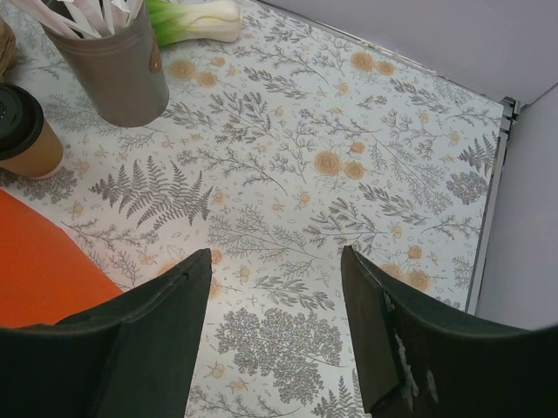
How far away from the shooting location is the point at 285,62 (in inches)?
21.47

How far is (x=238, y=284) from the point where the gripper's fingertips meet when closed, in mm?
294

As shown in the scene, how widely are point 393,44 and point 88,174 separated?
524 mm

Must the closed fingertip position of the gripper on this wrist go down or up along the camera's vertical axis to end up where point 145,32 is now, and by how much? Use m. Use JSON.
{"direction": "up", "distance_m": 0.215}

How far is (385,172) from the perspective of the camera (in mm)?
506

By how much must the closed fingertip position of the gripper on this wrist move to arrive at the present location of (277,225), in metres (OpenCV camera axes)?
(-0.001, -0.002, 0.311)

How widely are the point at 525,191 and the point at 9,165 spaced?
681 mm

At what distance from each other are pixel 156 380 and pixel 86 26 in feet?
1.318

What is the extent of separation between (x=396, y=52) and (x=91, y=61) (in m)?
0.474

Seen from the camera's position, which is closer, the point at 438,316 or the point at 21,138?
the point at 438,316

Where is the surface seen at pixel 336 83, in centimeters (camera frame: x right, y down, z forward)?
(9.2, -20.7, 54.5)

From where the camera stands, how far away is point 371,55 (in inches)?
22.55

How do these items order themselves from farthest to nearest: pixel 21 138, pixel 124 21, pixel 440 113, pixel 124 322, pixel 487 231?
pixel 440 113 → pixel 487 231 → pixel 21 138 → pixel 124 21 → pixel 124 322

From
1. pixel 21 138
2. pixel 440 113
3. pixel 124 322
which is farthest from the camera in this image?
pixel 440 113

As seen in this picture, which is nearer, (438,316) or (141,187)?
(438,316)

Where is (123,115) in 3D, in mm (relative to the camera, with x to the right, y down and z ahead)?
(-207, -129, 452)

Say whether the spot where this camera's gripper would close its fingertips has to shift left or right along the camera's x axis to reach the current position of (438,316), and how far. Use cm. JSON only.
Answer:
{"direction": "right", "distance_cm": 3.8}

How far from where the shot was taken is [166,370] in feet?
0.300

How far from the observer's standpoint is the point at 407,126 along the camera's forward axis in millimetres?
536

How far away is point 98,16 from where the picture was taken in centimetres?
31.0

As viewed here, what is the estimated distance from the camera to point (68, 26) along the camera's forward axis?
0.337 meters

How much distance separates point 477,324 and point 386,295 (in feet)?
0.082

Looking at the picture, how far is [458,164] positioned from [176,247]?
1.425ft

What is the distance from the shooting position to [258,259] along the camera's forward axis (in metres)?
0.443

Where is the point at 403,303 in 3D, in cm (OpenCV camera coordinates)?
(3.1, 2.3, 8.6)

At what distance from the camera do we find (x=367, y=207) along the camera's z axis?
0.485 meters

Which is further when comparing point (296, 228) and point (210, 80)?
point (210, 80)
